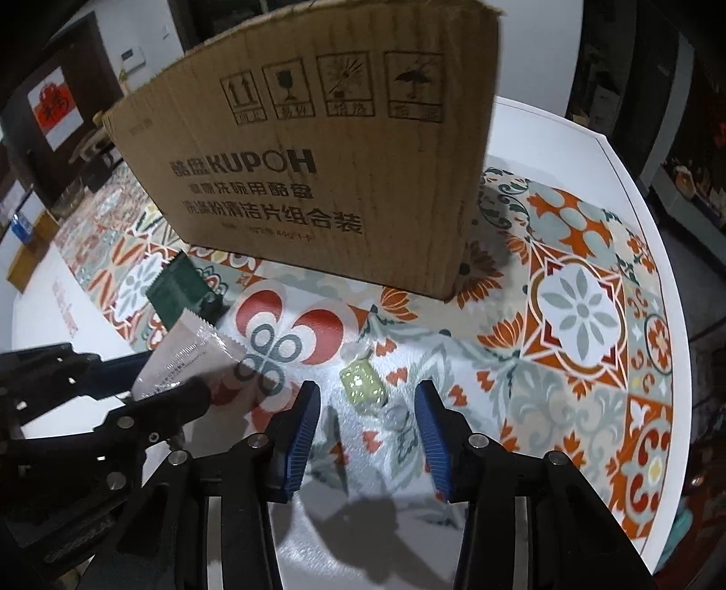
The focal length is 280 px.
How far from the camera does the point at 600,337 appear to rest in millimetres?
138

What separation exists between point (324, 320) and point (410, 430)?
0.08 m

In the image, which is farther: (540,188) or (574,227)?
(540,188)

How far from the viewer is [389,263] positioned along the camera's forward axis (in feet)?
0.48

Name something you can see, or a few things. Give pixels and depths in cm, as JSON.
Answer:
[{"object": "small green candy", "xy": [362, 381], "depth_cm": 13.6}, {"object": "table", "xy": [566, 136], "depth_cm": 27.6}, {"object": "patterned cloth", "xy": [581, 309], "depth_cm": 15.0}]

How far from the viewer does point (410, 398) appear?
0.454 ft

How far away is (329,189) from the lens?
11.0cm

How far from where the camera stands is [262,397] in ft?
0.48

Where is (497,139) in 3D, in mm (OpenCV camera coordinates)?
(155, -207, 261)

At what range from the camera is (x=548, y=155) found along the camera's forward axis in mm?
244

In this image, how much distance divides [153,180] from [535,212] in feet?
0.97

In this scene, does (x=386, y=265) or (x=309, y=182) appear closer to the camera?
(x=309, y=182)

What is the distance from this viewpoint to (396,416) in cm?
13.4

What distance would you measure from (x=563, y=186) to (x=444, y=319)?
21.2 cm

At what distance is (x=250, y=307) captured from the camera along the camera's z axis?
17.6cm

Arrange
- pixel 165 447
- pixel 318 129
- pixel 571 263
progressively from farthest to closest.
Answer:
pixel 571 263 > pixel 165 447 > pixel 318 129

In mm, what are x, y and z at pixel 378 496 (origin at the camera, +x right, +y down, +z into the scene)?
(5, 90, 116)

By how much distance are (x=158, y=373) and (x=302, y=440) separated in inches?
3.17
